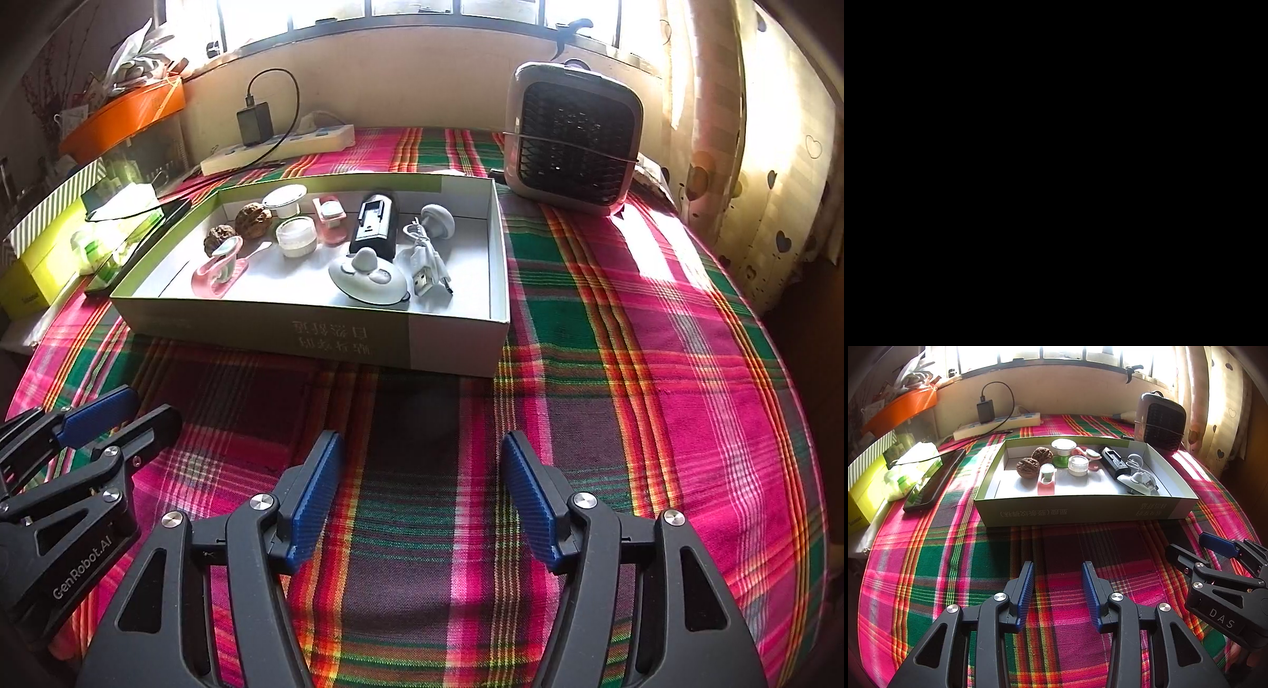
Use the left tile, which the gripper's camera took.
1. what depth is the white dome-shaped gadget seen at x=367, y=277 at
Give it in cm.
15.4
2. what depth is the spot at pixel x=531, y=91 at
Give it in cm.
18.2
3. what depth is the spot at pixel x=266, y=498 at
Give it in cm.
7.3
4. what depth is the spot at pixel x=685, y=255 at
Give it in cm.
22.9
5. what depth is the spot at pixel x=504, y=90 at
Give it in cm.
38.7
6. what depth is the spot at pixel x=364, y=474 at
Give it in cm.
11.9
